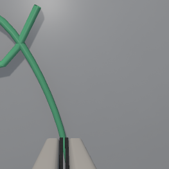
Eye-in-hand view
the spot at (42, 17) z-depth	18 cm
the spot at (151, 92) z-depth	22 cm
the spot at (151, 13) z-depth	19 cm
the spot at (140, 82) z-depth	22 cm
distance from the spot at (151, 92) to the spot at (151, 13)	7 cm
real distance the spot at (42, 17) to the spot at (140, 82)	10 cm
